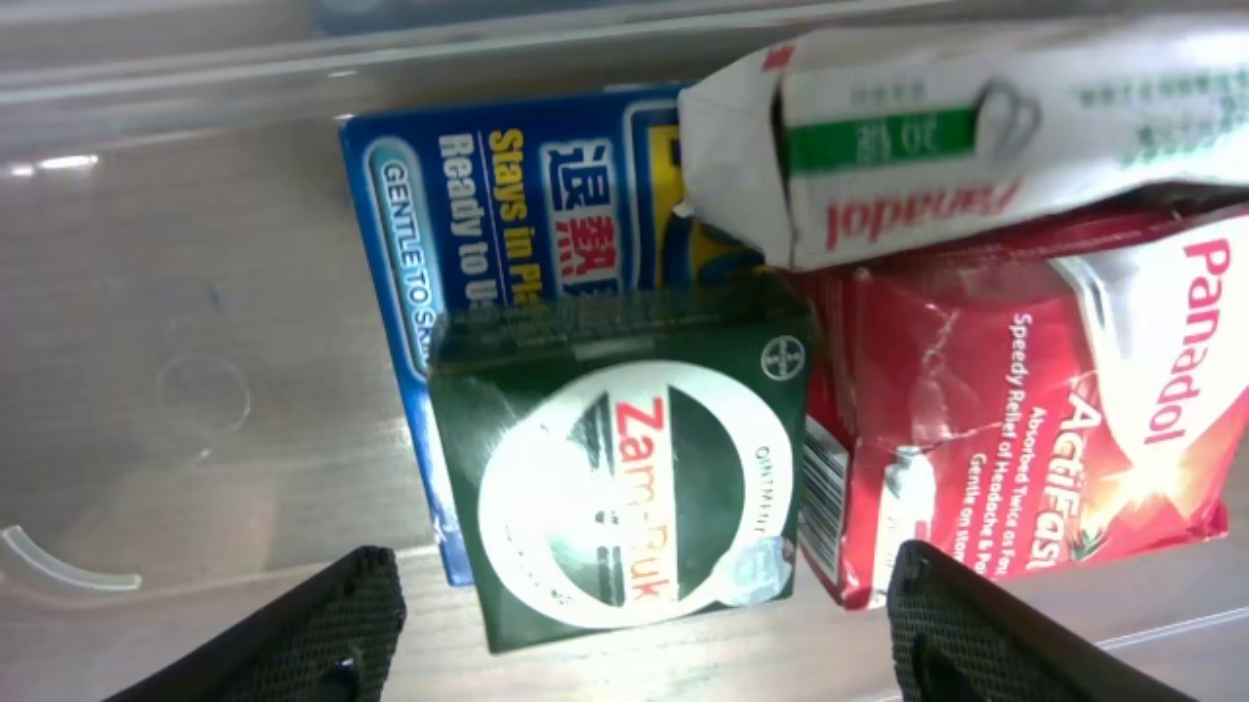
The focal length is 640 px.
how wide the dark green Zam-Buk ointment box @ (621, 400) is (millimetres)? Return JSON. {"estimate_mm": 60}
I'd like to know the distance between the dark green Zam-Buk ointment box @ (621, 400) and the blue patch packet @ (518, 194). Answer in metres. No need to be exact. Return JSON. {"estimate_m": 0.04}
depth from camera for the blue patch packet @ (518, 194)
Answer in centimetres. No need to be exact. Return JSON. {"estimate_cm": 11}
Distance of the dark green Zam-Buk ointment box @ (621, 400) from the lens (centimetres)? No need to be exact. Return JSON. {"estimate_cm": 10}
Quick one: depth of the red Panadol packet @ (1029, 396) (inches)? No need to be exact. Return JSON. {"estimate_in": 4}
